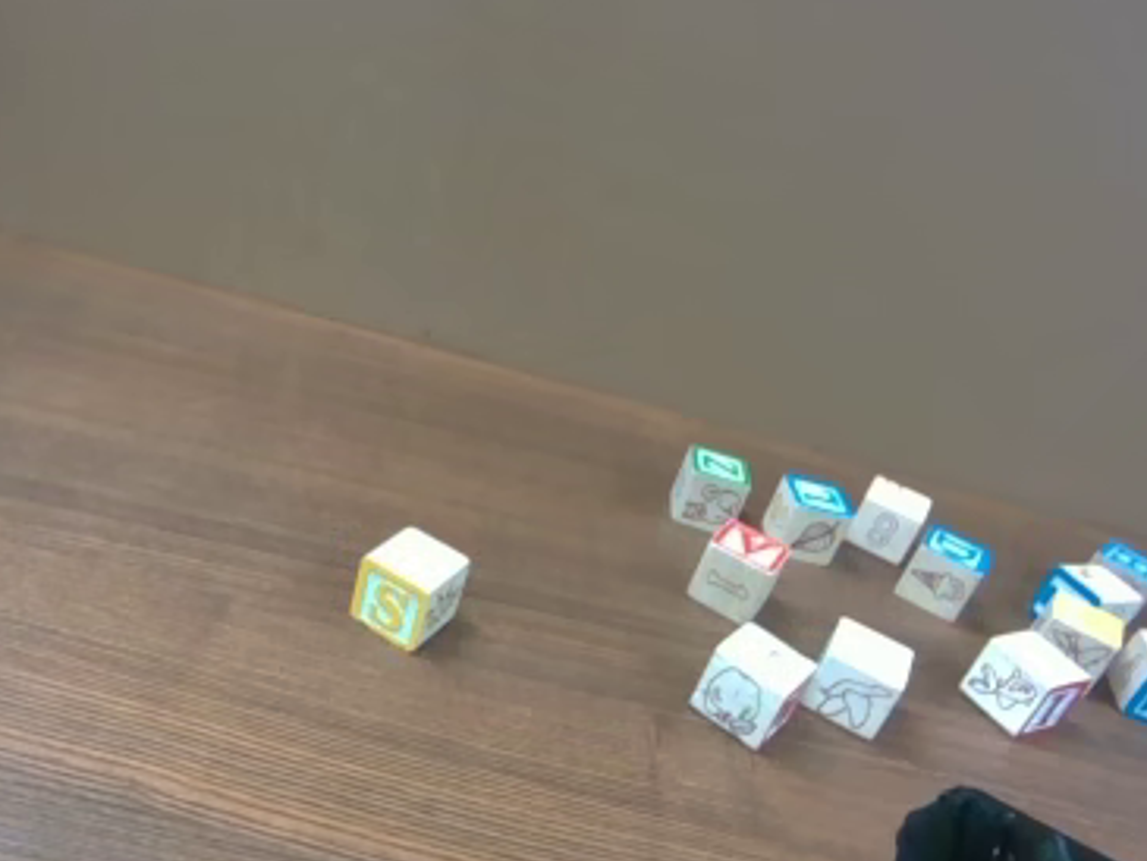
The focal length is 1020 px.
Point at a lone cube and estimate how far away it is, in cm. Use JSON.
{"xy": [413, 589], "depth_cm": 36.8}
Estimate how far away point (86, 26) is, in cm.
55.8
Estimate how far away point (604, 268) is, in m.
0.593
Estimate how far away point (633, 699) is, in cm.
38.4
